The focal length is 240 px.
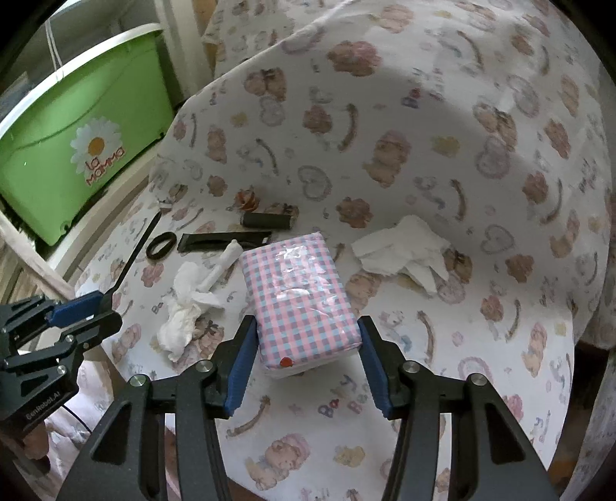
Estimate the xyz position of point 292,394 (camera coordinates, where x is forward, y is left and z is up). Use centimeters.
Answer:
(13.3, 1.0, -8.6)

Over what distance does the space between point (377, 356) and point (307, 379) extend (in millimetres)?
74

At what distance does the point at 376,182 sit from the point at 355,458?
0.635 ft

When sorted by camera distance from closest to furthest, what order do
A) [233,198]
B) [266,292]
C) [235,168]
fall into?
[266,292] → [235,168] → [233,198]

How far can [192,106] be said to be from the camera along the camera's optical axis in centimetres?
18.5

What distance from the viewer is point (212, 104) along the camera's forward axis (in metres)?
0.173

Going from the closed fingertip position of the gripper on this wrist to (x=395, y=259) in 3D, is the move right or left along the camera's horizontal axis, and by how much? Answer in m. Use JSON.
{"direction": "right", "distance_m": 0.065}

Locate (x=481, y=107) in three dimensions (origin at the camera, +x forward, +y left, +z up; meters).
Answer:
(0.095, -0.109, 0.096)

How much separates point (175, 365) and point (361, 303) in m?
0.151

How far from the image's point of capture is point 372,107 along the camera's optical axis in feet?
0.411

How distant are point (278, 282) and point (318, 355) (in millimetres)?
42

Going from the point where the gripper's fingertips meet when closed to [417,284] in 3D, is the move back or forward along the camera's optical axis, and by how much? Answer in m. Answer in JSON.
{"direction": "forward", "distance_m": 0.038}

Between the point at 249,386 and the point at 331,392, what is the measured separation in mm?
55

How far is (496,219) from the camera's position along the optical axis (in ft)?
0.436

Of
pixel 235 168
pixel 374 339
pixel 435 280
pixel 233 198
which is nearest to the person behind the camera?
pixel 374 339

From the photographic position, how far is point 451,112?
0.335ft

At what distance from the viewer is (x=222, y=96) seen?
0.534 feet

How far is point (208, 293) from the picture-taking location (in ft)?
0.605

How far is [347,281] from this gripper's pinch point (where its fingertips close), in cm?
5.9

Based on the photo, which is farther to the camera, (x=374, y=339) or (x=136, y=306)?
(x=136, y=306)

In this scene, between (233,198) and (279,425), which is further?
(233,198)

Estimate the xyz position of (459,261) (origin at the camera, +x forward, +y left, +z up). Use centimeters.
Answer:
(17.2, -12.9, -0.1)

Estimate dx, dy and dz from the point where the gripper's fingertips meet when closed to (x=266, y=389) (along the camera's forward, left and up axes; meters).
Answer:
(0.008, 0.028, -0.048)

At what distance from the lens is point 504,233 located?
0.136 meters

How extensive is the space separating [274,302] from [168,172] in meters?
0.293

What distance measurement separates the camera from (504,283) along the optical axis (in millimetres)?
152

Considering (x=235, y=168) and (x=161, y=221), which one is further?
(x=161, y=221)
